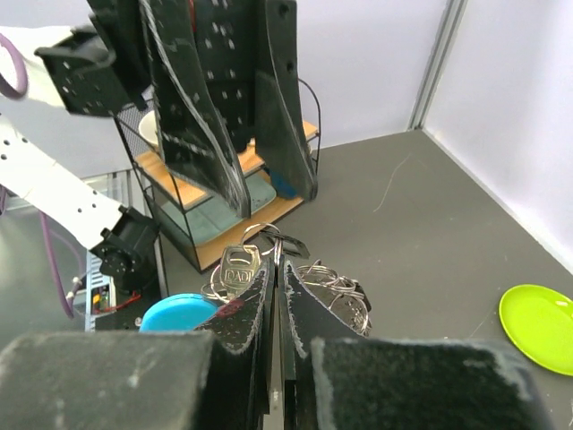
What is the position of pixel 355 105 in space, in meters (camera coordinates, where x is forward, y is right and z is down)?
(0.895, 0.177, -0.288)

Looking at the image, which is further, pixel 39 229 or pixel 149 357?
pixel 39 229

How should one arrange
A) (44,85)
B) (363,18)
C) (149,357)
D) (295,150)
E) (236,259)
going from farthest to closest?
1. (363,18)
2. (44,85)
3. (295,150)
4. (236,259)
5. (149,357)

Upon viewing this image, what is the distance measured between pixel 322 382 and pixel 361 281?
0.613 meters

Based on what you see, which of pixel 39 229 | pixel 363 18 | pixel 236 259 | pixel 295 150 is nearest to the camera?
pixel 236 259

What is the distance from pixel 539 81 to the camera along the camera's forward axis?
65.4cm

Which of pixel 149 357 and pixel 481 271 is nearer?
pixel 149 357

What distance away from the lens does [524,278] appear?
0.637 metres

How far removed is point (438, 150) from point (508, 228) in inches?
10.67

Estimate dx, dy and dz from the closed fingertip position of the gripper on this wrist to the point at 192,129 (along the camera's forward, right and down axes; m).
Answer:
(0.049, -0.050, -0.070)

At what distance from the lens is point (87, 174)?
777 mm

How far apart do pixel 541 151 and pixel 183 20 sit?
2.457 ft

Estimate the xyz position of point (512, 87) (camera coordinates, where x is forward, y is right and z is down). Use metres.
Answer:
(0.706, 0.460, -0.266)

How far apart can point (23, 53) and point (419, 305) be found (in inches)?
24.02

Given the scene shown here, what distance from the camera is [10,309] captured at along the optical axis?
563 mm

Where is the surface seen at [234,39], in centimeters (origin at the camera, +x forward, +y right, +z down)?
(20.5, -3.1, -10.4)

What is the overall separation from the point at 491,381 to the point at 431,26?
95.2 cm

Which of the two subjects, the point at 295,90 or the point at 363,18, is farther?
the point at 363,18

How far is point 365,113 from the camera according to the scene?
924mm

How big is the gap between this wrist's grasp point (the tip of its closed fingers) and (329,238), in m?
0.544

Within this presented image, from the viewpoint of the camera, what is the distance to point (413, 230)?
0.706m

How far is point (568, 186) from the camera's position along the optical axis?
25.39 inches

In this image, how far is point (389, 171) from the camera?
0.829 meters

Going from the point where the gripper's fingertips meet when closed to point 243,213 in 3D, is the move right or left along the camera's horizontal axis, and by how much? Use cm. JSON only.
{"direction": "left", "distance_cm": 1.9}

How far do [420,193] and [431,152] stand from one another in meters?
0.168

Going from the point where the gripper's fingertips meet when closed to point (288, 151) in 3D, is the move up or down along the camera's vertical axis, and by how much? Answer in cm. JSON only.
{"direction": "up", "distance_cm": 6.0}

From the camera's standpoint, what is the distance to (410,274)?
63.6 centimetres
